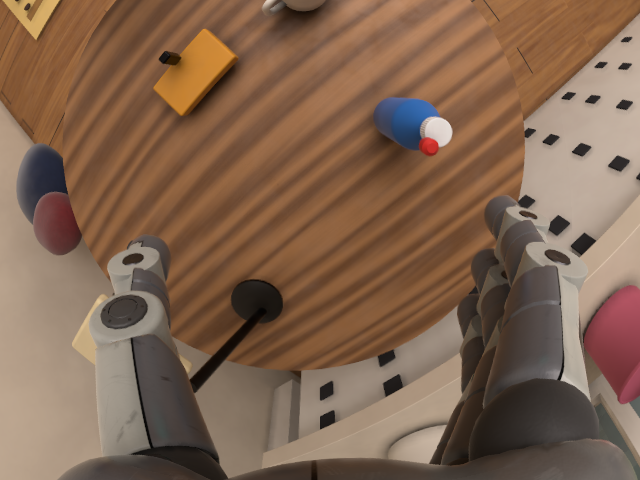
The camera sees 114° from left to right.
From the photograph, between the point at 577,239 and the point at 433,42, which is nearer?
the point at 433,42

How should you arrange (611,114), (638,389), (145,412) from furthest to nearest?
(611,114), (638,389), (145,412)

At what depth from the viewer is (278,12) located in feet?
1.40

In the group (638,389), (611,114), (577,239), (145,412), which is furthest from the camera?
(611,114)

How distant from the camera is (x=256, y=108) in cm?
49.7

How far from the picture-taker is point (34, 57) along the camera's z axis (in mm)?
984

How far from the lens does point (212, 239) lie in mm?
601

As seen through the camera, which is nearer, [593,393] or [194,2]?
[194,2]

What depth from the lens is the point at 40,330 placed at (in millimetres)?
797

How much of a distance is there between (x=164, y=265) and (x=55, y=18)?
1811mm

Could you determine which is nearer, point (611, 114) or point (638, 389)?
point (638, 389)

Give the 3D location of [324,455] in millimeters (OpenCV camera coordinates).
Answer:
(12, 575, 724)

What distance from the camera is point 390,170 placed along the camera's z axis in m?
0.55

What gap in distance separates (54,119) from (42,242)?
34.06 inches

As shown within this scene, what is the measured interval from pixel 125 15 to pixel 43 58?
1.29m

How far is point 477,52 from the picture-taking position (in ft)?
1.47

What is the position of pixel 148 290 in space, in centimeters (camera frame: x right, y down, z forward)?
(-6.6, 1.9, 11.0)

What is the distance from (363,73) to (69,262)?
4.379 feet

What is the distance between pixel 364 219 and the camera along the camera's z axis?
1.920 ft

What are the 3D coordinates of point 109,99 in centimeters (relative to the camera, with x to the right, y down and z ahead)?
(-39.5, -26.4, 47.3)

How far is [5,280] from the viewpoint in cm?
76.1

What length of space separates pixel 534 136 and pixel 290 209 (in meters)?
1.11

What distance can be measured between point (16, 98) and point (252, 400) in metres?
2.08
